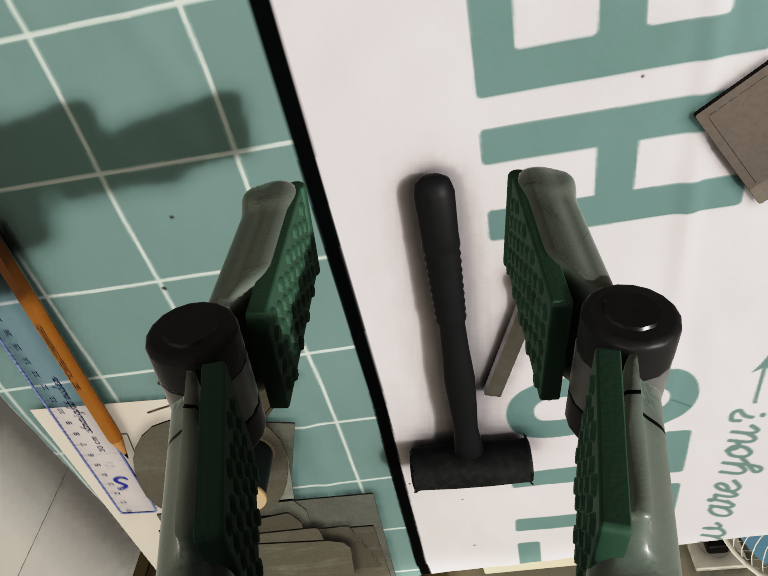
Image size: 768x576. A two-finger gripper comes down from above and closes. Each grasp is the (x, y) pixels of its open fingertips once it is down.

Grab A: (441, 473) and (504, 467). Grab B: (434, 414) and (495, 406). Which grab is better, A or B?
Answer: B

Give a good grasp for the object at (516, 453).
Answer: [[417, 343], [492, 335]]

